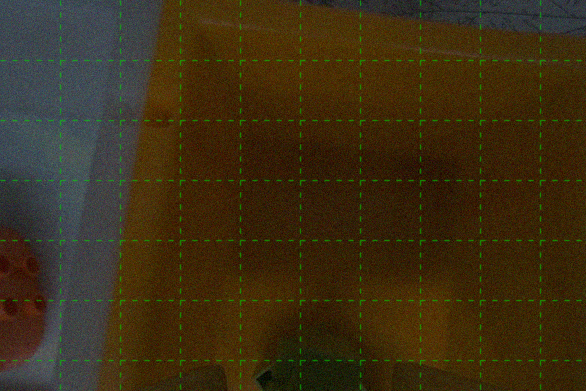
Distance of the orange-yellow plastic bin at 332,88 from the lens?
11.7 centimeters
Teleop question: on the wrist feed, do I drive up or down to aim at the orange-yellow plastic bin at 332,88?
up
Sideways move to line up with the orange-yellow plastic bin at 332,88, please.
0.8 centimeters to the right
